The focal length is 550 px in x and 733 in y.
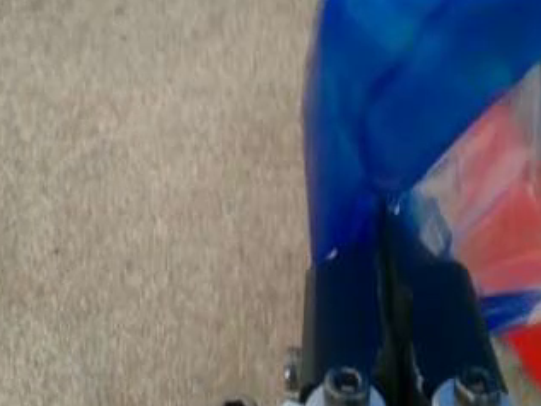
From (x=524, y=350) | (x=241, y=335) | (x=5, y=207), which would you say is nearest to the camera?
(x=524, y=350)

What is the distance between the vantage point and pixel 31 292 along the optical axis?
0.406 metres

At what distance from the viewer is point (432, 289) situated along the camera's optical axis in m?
0.111

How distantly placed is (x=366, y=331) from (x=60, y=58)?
1.481ft

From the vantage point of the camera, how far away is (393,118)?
0.115m

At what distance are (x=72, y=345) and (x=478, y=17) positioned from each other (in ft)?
1.114

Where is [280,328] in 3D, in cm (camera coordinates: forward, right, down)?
(36.0, 0.8, 6.1)

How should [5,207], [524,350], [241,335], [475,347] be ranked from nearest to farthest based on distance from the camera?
[475,347] < [524,350] < [241,335] < [5,207]

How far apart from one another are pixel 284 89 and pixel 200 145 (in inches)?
2.84

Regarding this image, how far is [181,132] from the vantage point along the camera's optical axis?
1.444ft

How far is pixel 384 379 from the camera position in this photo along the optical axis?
3.78 inches

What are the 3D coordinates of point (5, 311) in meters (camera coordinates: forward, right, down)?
(0.403, -0.181, 0.057)

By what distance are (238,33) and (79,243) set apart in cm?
17.7

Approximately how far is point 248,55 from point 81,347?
209 mm

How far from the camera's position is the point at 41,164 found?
1.487 feet

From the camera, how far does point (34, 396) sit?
0.371m

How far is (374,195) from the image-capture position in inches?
4.92

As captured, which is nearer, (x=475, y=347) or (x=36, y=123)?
(x=475, y=347)

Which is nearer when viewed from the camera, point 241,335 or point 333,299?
point 333,299

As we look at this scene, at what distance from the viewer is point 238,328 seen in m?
0.365

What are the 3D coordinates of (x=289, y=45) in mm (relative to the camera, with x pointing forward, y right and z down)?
(457, 17, -95)

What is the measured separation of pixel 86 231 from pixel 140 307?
0.225 ft

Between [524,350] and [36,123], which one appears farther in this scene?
[36,123]
